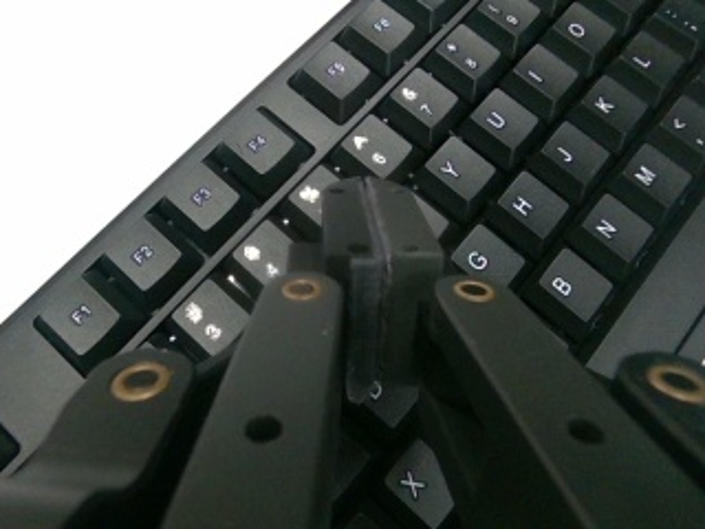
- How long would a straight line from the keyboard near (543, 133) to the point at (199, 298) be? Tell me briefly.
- approx 9.7 cm
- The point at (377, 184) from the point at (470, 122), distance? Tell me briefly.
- About 3.6 cm apart.
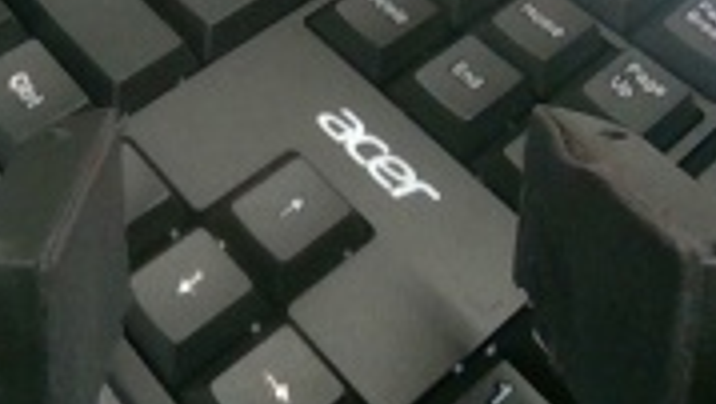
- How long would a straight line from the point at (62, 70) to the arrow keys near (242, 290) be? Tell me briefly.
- approx 4.9 cm
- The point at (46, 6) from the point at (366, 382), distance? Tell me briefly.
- About 8.2 cm apart.
